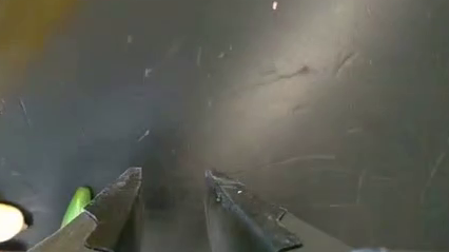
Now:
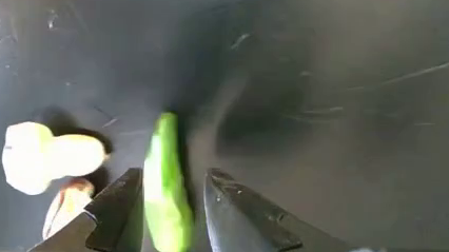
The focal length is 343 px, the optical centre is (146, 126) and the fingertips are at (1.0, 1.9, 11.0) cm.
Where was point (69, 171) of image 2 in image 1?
out of view
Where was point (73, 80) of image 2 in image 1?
[8, 156]
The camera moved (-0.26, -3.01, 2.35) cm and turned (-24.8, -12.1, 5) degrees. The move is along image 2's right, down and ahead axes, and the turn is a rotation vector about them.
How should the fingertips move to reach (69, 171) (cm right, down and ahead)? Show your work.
Same point in image 1: out of view, so can't triangulate
Depth by eye ≈ 12.5 cm
Right of the camera = (x - centre x) * depth / focal length = (69 - 146) * 12.5 / 343 = -2.8 cm
Down from the camera = (y - centre y) * depth / focal length = (171 - 126) * 12.5 / 343 = 1.6 cm
Offset = (right, down, depth) - fingertips = (-2.8, 1.6, 12.5) - (1.0, 1.9, 11.0) = (-3.8, -0.3, 1.5) cm
Between the fingers? no
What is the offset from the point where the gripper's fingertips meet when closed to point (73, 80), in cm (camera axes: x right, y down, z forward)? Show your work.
Same point in image 1: (8, 156)
Lens distortion: small
With the camera's turn undone = (8, 156) rotated by (24.8, 12.1, -5) degrees = (79, 14)
Disparity in y = 14 - 80 = -66 px
Pixels from centre = 14 - 126 = -112 px
Depth = (focal length * move down - pixels from centre * move ahead) / disparity = (343 * (-3.01) - (-112) * 2.35) / (-66) = (-1032.43 - (-263.2)) / (-66) = -769.23 / (-66) = 11.7 cm
Right of the camera = (x - centre x) * depth / focal length = (73 - 146) * 11.7 / 343 = -2.5 cm
Down from the camera = (y - centre y) * depth / focal length = (80 - 126) * 11.7 / 343 = -1.6 cm
Offset = (right, down, depth) - fingertips = (-2.5, -1.6, 11.7) - (1.0, 1.9, 11.0) = (-3.5, -3.5, 0.7) cm
Between the fingers? no
